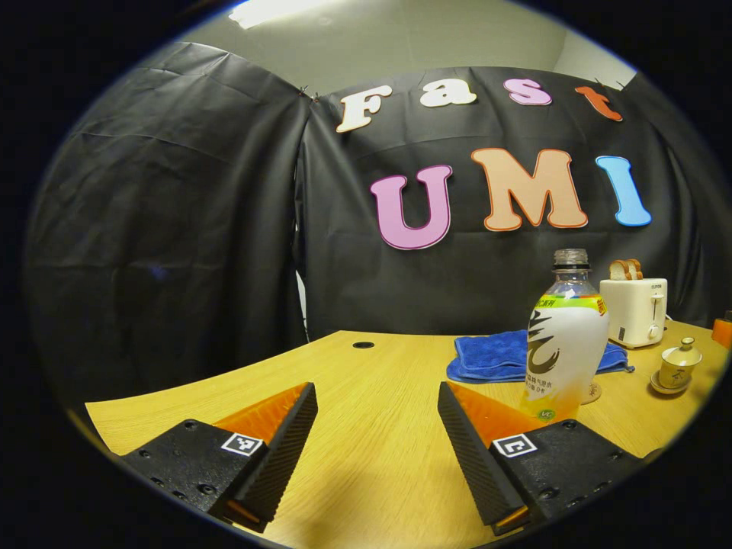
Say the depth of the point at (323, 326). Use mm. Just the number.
889

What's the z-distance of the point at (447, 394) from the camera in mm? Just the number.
123

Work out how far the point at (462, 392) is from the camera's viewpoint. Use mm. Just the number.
121

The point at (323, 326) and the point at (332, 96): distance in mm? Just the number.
1395

